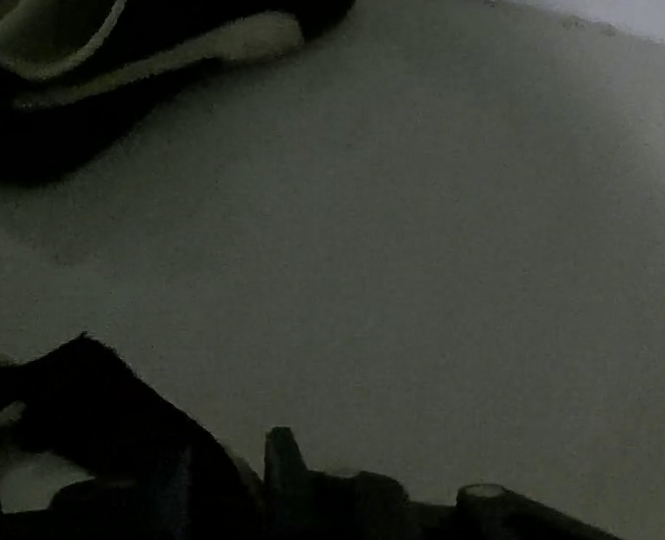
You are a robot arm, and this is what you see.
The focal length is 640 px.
> Guess how far the point at (325, 361) is from the lens. Write numbers in words.
Ten inches.
> Which lies at a shorter distance from the camera: the point at (333, 30) or the point at (218, 263)?
The point at (218, 263).
> Give me the range from the camera to the point at (465, 173). Write numbers in words.
Thirteen inches.
> Estimate, in the real 3D scene, the distance from the point at (465, 173) to the point at (642, 449). Write numbers in words.
Six inches.
